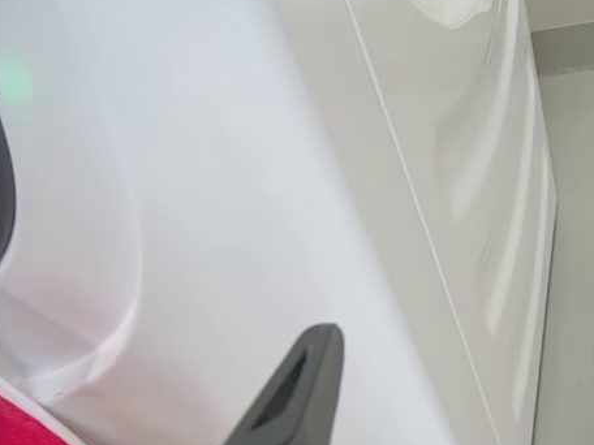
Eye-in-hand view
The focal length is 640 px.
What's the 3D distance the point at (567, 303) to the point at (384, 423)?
38.1cm.
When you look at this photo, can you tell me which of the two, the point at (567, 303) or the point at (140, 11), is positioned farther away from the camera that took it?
The point at (567, 303).
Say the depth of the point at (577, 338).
58.4cm.
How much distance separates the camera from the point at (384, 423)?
32.8cm.
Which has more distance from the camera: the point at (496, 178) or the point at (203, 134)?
The point at (496, 178).
